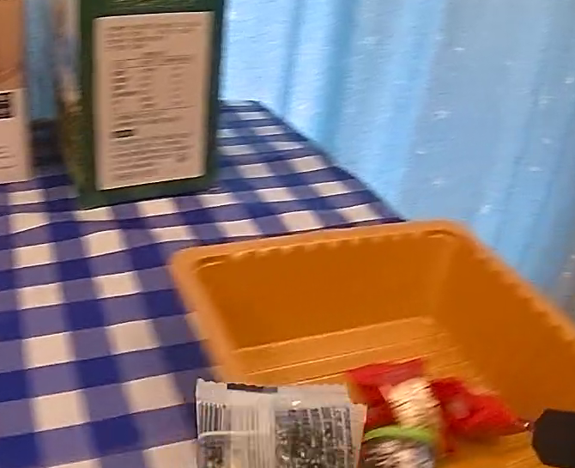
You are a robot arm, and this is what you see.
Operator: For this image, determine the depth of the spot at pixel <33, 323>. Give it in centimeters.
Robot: ~40.2 centimeters
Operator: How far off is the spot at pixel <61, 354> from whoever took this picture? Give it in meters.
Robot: ~0.383 meters
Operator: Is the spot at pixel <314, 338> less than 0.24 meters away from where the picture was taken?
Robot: No
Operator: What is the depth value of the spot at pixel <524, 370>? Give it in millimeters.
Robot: ~379 millimeters
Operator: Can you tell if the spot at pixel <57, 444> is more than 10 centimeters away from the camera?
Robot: Yes
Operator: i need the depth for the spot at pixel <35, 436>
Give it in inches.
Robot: ~12.7 inches
